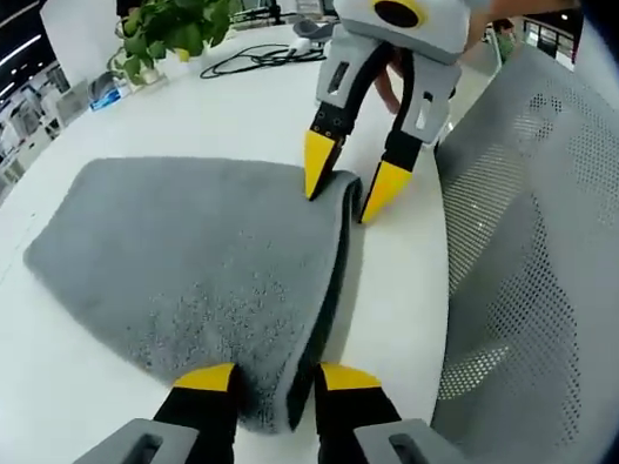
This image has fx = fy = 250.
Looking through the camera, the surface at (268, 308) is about 135 millimeters away.
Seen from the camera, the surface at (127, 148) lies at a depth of 293 millimeters.
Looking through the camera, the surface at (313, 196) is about 187 millimeters away.
